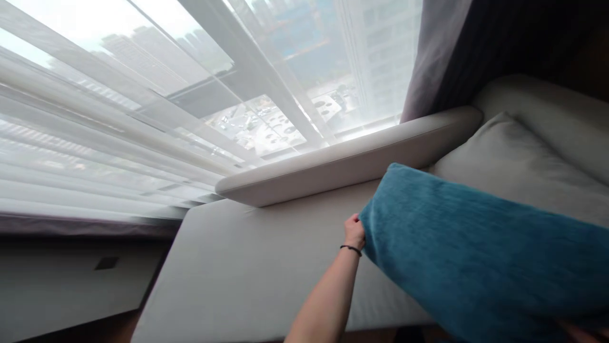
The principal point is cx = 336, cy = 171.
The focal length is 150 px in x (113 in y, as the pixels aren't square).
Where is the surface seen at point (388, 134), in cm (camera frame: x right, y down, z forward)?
(19.9, -19.2, 58.9)

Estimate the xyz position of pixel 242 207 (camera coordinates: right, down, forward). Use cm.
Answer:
(-57.2, 29.2, 93.2)

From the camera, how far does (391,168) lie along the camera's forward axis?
0.438 metres

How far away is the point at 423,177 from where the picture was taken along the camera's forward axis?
1.215ft

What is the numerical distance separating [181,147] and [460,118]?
1.145 metres

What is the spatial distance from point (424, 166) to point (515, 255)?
2.042 feet

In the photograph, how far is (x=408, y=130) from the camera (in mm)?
593

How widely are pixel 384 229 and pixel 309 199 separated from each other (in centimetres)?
57.2

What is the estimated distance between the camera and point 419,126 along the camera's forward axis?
1.943 ft

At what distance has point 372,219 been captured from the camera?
39.4 cm

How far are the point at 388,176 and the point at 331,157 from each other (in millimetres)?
284

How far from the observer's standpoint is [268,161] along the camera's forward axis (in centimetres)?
89.6

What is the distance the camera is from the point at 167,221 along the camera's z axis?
133.8cm

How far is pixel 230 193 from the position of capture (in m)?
0.760

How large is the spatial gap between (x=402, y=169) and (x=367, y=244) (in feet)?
0.920

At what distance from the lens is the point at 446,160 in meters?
0.576

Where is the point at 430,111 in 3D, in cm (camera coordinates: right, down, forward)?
(35.7, -30.1, 58.0)
